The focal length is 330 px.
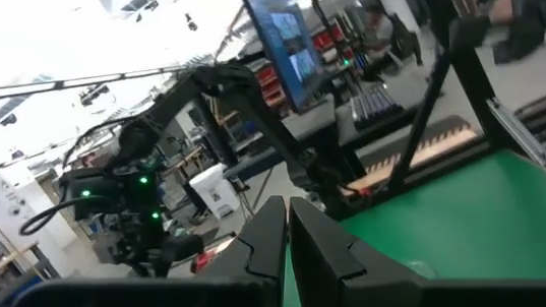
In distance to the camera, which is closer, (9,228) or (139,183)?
(139,183)

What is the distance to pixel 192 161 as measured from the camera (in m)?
5.017

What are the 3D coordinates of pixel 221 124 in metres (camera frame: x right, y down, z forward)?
(-0.202, -0.112, 1.267)

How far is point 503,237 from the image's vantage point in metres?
0.475

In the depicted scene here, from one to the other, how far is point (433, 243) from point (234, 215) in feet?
11.221

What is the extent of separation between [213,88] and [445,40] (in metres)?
0.452

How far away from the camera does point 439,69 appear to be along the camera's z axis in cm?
64.4

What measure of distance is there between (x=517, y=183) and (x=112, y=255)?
2.133 ft

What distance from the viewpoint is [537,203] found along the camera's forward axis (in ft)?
1.641

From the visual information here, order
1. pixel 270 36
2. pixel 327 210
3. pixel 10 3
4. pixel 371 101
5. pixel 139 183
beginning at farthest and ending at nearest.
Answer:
pixel 10 3, pixel 371 101, pixel 270 36, pixel 327 210, pixel 139 183

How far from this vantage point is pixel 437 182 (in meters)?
0.699

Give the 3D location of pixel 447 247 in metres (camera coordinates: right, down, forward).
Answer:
(0.267, 0.144, 0.514)

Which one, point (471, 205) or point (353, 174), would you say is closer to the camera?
point (471, 205)

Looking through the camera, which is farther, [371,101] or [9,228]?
[9,228]

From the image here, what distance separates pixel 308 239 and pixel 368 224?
25.63 inches

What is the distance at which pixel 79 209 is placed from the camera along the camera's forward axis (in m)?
0.458

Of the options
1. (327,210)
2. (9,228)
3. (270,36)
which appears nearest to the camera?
(327,210)

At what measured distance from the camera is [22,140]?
461.3 centimetres

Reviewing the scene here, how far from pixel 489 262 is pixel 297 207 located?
18.25 inches

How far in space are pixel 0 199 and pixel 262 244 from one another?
5810 millimetres

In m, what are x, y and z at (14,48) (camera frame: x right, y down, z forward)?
(-2.831, -1.154, 3.436)

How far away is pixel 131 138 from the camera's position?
1.623 ft

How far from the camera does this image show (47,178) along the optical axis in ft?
15.944
